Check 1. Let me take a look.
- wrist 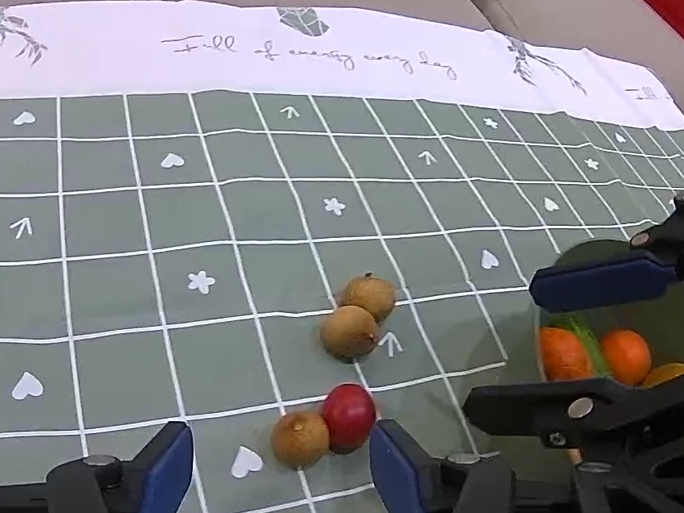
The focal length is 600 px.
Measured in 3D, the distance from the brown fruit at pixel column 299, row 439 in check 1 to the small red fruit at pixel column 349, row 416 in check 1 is 2.6 cm.
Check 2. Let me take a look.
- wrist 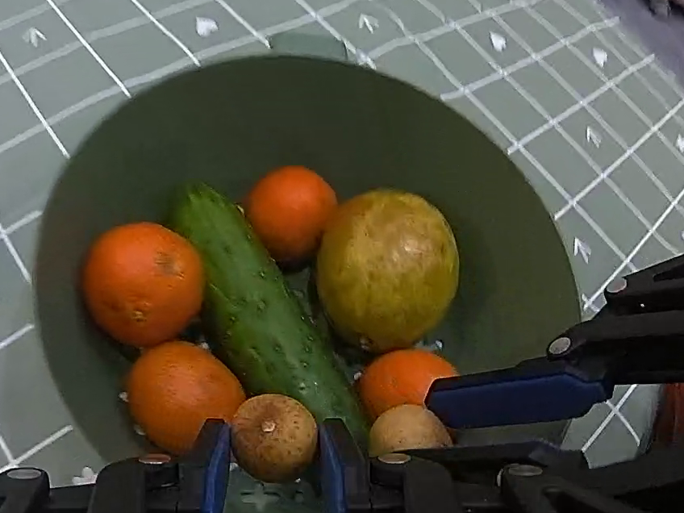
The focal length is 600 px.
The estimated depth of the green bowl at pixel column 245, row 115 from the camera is 24.4 cm.
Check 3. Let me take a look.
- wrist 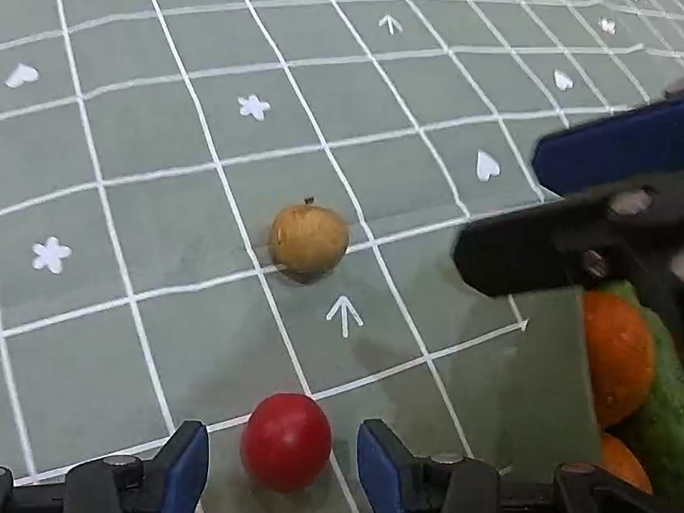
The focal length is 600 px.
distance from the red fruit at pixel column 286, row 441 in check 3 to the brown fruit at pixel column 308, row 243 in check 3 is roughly 6.7 cm
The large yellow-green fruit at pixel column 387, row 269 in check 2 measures 5.8 cm across.
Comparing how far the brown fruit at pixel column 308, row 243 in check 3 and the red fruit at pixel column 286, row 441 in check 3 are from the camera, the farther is the brown fruit.
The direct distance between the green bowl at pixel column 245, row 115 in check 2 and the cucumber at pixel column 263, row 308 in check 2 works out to 8.3 cm.
